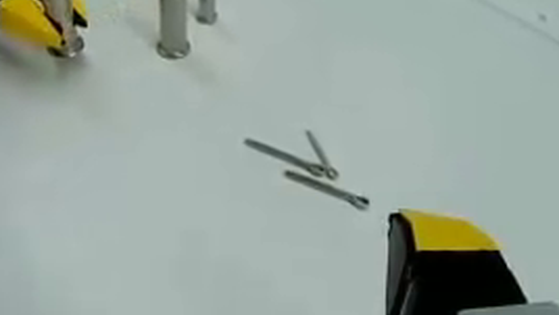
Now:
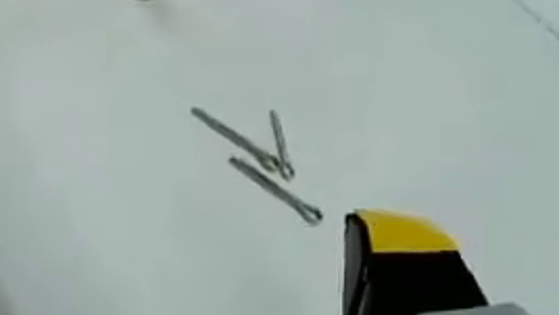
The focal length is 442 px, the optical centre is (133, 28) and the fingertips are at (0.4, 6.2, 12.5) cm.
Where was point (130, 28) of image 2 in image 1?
[170, 84]
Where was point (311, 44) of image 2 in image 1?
[324, 73]
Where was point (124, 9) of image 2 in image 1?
[160, 69]
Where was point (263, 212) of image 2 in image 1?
[320, 209]
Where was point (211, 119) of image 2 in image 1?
[262, 145]
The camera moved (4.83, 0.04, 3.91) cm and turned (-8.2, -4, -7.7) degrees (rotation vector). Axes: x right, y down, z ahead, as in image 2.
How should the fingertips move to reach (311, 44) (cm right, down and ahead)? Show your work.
Match in image 1: (324, 73)
Lens distortion: too large to triangulate
Depth by eye ≈ 25.6 cm
Right of the camera ≈ 11.0 cm
Down from the camera ≈ 1.0 cm
From the fingertips = (right, down, depth) - fingertips = (11.0, 1.0, 25.6) - (0.4, 6.2, 12.5) = (10.6, -5.2, 13.1) cm
Between the fingers? no
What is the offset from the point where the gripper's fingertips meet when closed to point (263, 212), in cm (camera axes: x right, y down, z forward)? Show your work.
Match in image 1: (320, 209)
Lens distortion: too large to triangulate
Depth by eye ≈ 17.8 cm
Right of the camera ≈ 5.8 cm
Down from the camera ≈ 8.2 cm
From the fingertips = (right, down, depth) - fingertips = (5.8, 8.2, 17.8) - (0.4, 6.2, 12.5) = (5.4, 2.0, 5.3) cm
Between the fingers? no
